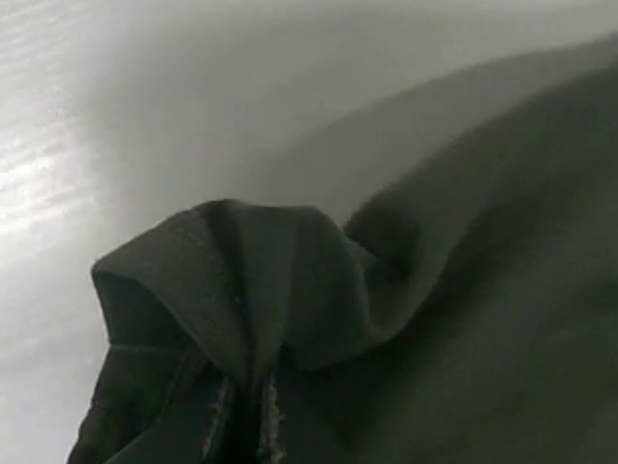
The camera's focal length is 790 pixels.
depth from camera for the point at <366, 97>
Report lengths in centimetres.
24.6
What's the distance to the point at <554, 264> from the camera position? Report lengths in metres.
0.249
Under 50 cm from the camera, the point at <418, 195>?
yes
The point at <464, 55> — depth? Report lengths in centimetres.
24.9
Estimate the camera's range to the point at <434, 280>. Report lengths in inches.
9.6
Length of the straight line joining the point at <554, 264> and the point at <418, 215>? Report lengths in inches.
1.8
